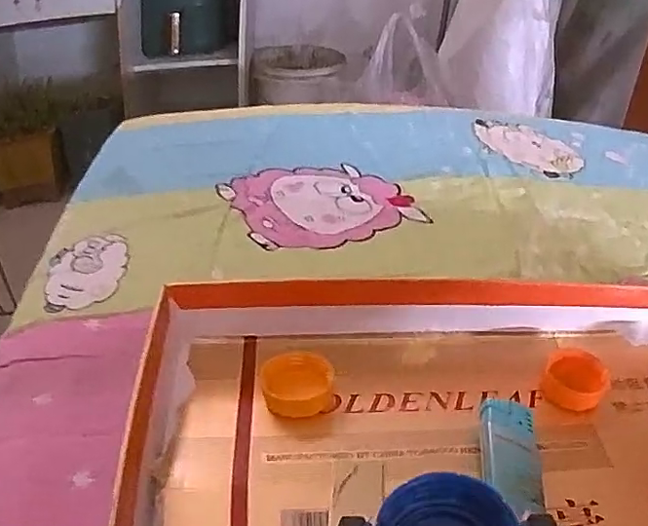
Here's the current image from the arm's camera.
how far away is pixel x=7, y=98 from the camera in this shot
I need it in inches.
66 inches
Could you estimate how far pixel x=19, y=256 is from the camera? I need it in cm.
148 centimeters
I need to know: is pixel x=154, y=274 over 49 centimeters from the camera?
No
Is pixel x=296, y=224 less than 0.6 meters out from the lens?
Yes
